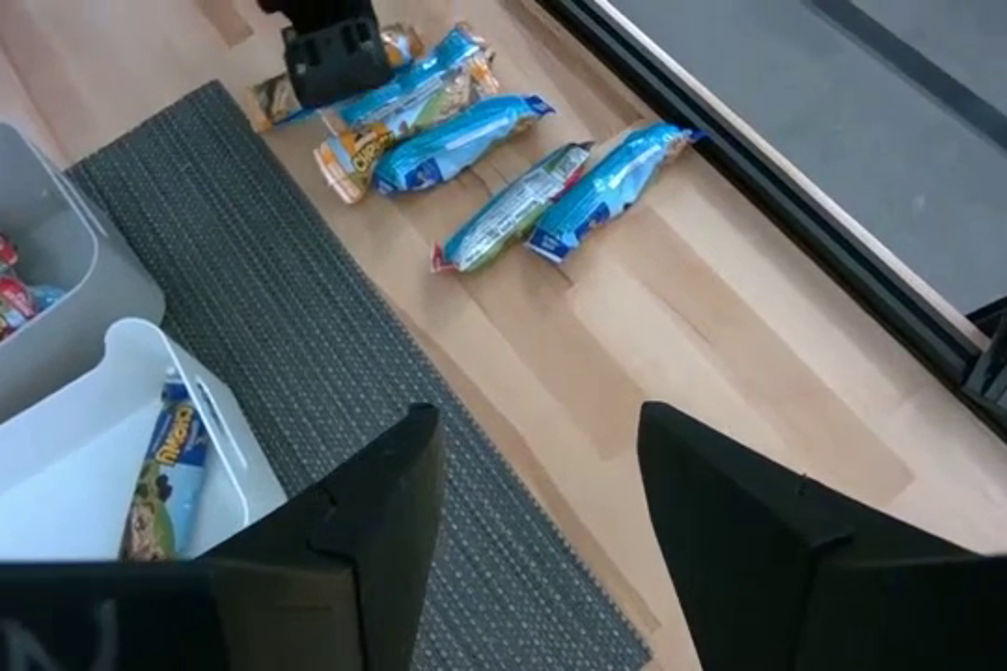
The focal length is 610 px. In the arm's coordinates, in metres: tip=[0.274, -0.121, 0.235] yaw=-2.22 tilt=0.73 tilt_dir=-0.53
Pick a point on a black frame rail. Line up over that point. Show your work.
Black frame rail: pixel (978, 373)
Spot straight below the gripper: (559, 522)
Gap right in the picture ≈ 0.228 m
Gap up in the picture ≈ 0.075 m
Picture right, in the arm's axes = (cos(yaw), sin(yaw)) = (cos(-2.22), sin(-2.22)) = (-0.605, -0.797)
Picture up, in the arm's axes = (-sin(yaw), cos(yaw)) = (0.797, -0.605)
Move = gap right × picture right + gap up × picture up = 0.228 × (-0.605, -0.797) + 0.075 × (0.797, -0.605) = (-0.078, -0.227) m
Goal = tip + move = (0.274, -0.121) + (-0.078, -0.227) = (0.196, -0.348) m
Length of the move = √((-0.078)² + (-0.227)²) = 0.240 m
Lined up before the move (within 0.02 m)? 0.240 ≥ 0.02, so no
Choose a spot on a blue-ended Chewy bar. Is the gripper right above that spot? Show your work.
Blue-ended Chewy bar: pixel (608, 187)
Spot straight below the gripper: (559, 522)
Gap right in the picture ≈ 0.036 m
Gap up in the picture ≈ 0.197 m
Picture right, in the arm's axes = (cos(yaw), sin(yaw)) = (cos(-2.22), sin(-2.22)) = (-0.605, -0.797)
Picture up, in the arm's axes = (-sin(yaw), cos(yaw)) = (0.797, -0.605)
Move = gap right × picture right + gap up × picture up = 0.036 × (-0.605, -0.797) + 0.197 × (0.797, -0.605) = (0.135, -0.148) m
Goal = tip + move = (0.274, -0.121) + (0.135, -0.148) = (0.409, -0.269) m
Length of the move = √(0.135² + (-0.148)²) = 0.200 m
Lined up (within 0.02 m)? 0.200 ≥ 0.02, so no
